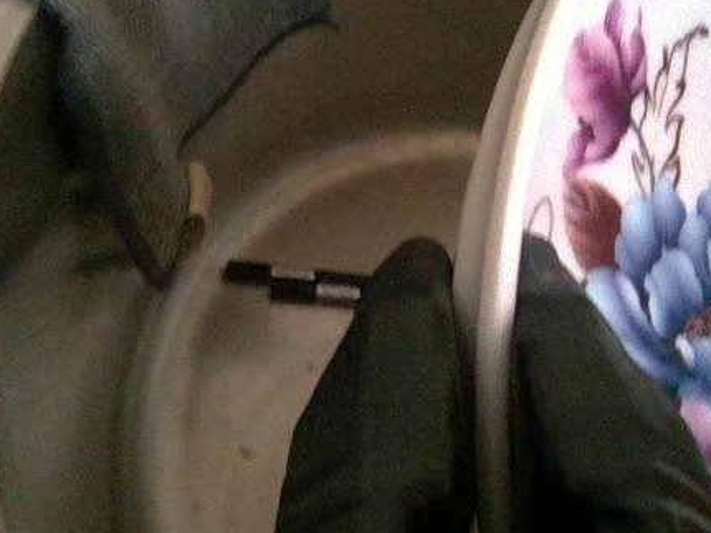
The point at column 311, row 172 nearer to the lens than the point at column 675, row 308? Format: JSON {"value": false}
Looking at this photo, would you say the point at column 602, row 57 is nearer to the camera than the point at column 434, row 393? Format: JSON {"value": false}
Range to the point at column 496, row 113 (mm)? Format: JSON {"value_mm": 84}
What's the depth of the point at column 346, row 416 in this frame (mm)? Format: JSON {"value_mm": 64}
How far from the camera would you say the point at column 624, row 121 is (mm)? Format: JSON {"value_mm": 122}
